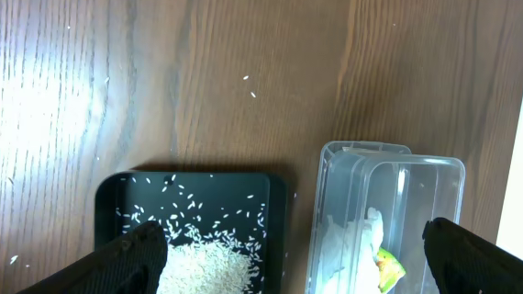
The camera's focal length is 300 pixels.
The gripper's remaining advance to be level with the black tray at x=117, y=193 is 18 centimeters.
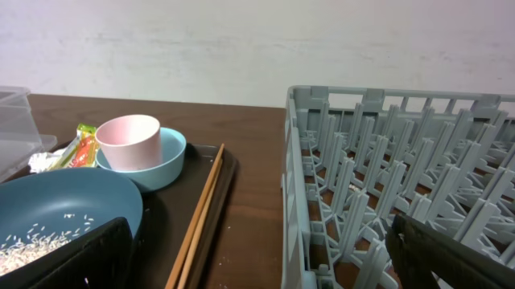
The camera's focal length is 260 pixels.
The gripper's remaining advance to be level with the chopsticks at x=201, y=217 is 17 centimeters.
